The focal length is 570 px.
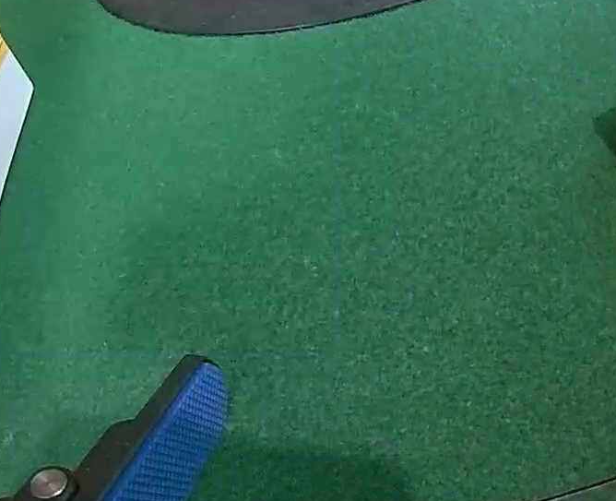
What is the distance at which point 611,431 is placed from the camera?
0.326 ft

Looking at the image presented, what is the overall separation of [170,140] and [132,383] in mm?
70

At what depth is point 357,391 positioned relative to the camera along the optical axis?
11.7cm

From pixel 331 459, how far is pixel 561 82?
114 millimetres

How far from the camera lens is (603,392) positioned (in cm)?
10.3

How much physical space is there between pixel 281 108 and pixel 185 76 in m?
0.039

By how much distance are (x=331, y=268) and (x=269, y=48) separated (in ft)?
0.259

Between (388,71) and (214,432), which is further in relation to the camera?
(388,71)

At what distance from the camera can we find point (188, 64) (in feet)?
0.572

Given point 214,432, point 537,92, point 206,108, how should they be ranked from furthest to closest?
point 206,108, point 537,92, point 214,432

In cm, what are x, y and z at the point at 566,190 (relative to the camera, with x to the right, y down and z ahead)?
(6.2, -1.4, 12.5)

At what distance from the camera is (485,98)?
14.2 centimetres

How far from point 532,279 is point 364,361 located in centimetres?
4.1

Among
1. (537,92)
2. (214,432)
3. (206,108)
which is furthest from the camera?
(206,108)

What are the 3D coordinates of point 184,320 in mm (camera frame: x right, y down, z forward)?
(-30, 17, 134)

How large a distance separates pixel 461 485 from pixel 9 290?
0.132 metres

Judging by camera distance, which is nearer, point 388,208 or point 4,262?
point 388,208

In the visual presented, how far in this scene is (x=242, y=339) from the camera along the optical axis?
0.421ft

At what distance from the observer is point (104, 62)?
187mm

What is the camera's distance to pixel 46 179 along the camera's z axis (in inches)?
6.57

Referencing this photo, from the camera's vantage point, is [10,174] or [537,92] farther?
[10,174]

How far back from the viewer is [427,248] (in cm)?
12.7

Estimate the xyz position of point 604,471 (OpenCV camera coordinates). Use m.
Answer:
(0.056, 0.046, 0.096)
